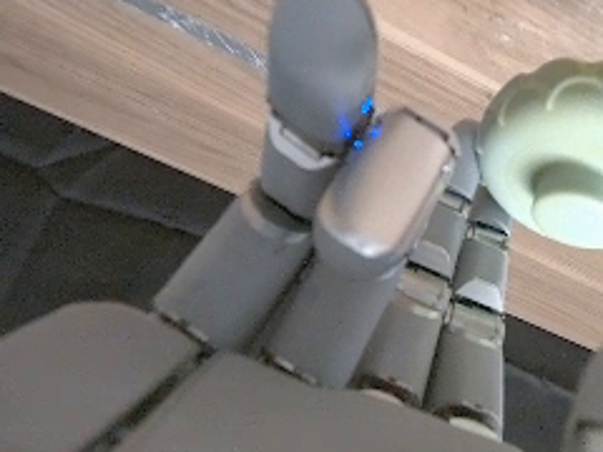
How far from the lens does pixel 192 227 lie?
586mm

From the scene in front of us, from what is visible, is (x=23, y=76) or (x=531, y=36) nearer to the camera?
(x=531, y=36)

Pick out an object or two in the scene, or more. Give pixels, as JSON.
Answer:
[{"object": "pale green ring", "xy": [576, 169]}]

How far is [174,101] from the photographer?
46.1cm

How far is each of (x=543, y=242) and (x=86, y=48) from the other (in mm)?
354

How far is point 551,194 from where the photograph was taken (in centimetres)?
12.3

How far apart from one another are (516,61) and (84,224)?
44.1 cm

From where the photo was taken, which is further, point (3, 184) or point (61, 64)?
point (3, 184)

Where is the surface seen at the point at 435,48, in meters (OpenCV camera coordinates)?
(0.068, -0.082, 0.276)

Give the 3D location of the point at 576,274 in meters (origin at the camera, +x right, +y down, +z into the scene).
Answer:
(0.234, 0.038, 0.437)

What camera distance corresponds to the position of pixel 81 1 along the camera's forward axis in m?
0.386

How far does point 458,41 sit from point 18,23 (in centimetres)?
32.7

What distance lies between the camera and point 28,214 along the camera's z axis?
1.887 ft

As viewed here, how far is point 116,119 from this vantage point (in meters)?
0.543

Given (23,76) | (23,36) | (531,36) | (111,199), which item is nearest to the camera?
(531,36)

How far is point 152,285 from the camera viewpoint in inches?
22.33

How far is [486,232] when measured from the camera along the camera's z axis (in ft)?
0.479

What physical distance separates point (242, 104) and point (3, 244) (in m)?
0.276
